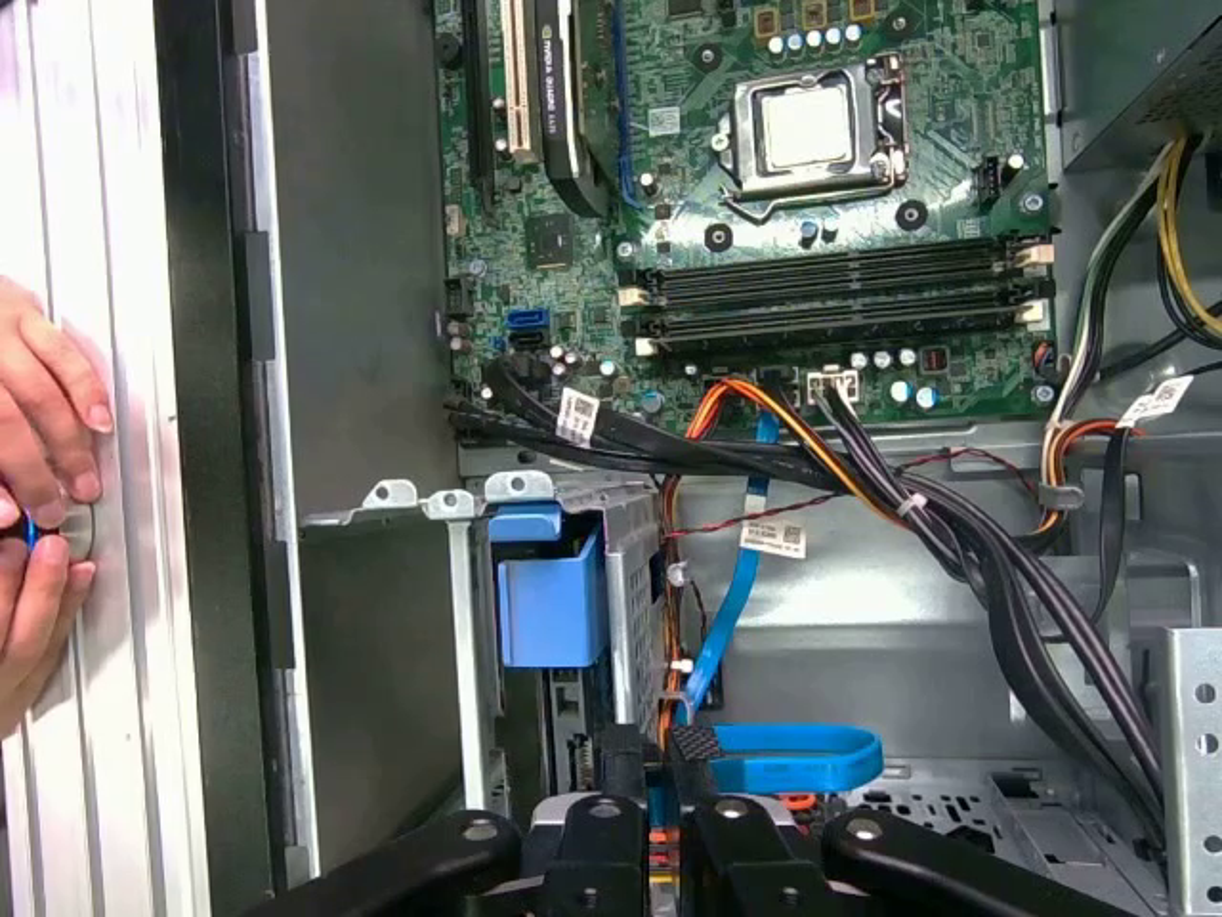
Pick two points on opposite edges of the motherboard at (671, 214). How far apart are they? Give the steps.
Actual span ≈ 24.7 cm
Edge pixels: (445, 214), (1054, 214)
Apparent span = 1054 − 445 = 609 px
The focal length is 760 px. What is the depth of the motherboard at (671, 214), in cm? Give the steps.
Distance from the camera = focal length × actual span ÷ apparent span = 760 × 24.7 ÷ 609 = 30.8 cm
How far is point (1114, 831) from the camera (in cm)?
26.5
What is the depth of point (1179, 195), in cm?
26.4
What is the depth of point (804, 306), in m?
0.299
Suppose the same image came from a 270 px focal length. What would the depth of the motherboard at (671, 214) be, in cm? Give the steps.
Distance from the camera = focal length × actual span ÷ apparent span = 270 × 24.7 ÷ 609 = 11.0 cm
